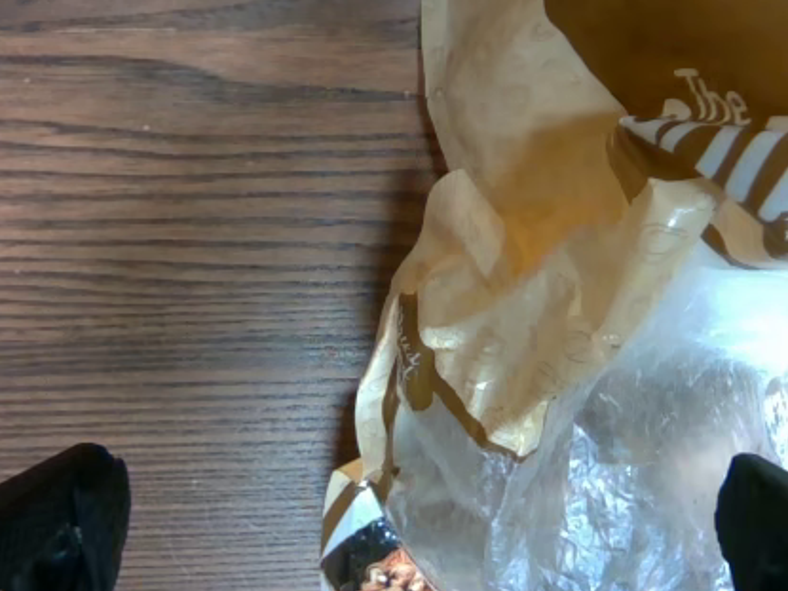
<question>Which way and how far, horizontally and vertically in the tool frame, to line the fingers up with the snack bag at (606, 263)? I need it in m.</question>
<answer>It's 0.027 metres right and 0.035 metres up.</answer>
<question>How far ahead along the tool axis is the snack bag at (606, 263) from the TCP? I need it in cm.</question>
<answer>Still 0.6 centimetres.</answer>
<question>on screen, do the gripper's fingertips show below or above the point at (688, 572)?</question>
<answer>The gripper's fingertips appear above the point at (688, 572) in the picture.</answer>
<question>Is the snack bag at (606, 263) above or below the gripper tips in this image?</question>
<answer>The snack bag at (606, 263) appears above the gripper tips in the image.</answer>
